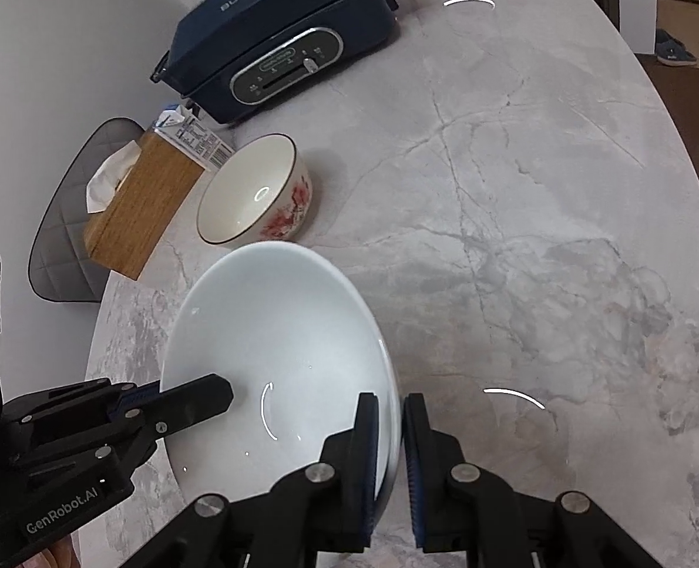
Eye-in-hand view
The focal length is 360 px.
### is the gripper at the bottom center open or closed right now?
closed on a rim

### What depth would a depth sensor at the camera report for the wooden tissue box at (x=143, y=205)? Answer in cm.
44.4 cm from the camera.

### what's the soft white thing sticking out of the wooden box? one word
tissue

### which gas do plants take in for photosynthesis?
carbon dioxide

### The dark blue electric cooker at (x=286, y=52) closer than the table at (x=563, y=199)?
no

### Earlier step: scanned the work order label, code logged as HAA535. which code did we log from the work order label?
HAA535

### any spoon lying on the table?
No, there's no spoon in view.

